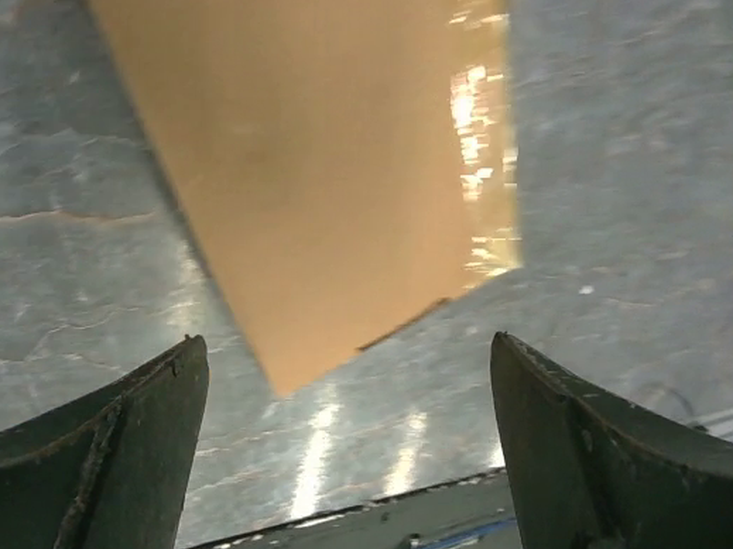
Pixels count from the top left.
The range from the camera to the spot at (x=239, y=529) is 0.301m.
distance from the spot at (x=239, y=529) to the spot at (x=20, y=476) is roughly 0.265m
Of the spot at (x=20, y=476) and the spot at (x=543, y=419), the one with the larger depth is the spot at (x=543, y=419).
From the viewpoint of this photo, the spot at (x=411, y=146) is 0.208m away.
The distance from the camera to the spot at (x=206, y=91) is 0.166m.
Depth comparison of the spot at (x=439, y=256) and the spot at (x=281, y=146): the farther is the spot at (x=439, y=256).
